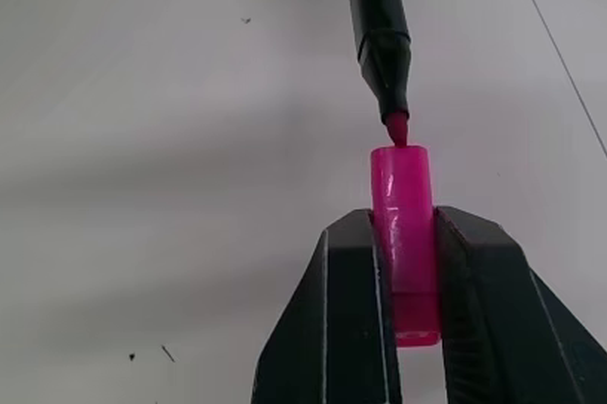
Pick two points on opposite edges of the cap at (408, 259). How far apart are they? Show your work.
Real span: about 3.4 cm
Opposite edges: (397, 146), (418, 345)
Apparent span = sqrt((418 - 397)^2 + (345 - 146)^2) = 200 px
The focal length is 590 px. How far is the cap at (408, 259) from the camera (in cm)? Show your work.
Distance from the camera = focal length * real span / apparent span = 590 * 3.4 / 200 = 10.0 cm
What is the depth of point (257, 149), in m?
0.191
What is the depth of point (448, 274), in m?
0.083
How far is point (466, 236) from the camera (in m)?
0.081
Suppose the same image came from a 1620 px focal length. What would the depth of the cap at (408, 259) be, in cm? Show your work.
Distance from the camera = focal length * real span / apparent span = 1620 * 3.4 / 200 = 27.5 cm
